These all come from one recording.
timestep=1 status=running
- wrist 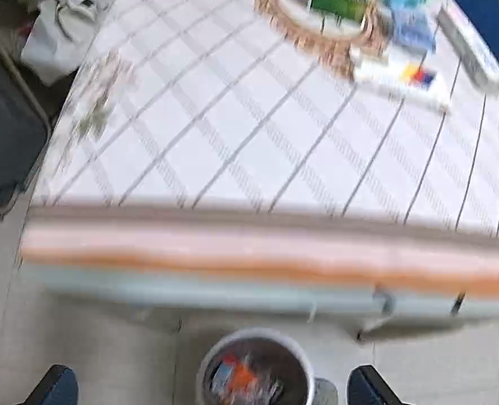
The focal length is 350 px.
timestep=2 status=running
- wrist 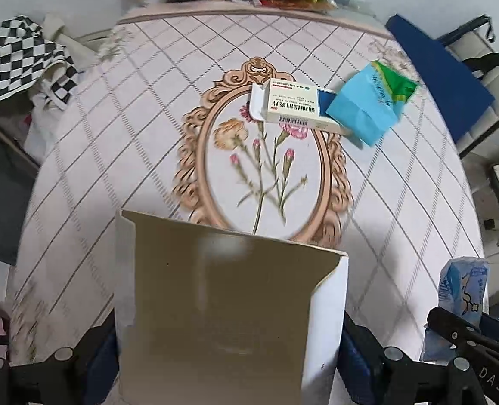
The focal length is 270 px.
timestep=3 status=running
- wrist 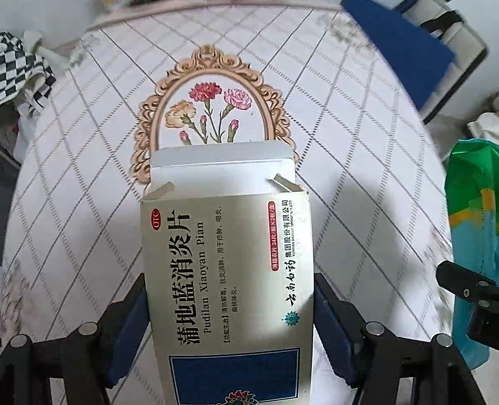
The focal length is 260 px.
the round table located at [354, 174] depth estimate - 0.34 metres.
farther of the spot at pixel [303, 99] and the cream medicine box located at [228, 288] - The spot at pixel [303, 99].
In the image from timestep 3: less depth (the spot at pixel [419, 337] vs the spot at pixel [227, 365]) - The spot at pixel [227, 365].
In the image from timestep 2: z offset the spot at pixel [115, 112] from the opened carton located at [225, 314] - 0.27 metres.
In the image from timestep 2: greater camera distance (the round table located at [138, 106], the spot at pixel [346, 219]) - The round table located at [138, 106].
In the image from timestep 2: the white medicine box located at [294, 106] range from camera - 0.35 metres.
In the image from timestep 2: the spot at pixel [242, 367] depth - 0.08 metres.
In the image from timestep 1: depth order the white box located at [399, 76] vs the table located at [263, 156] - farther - The white box.
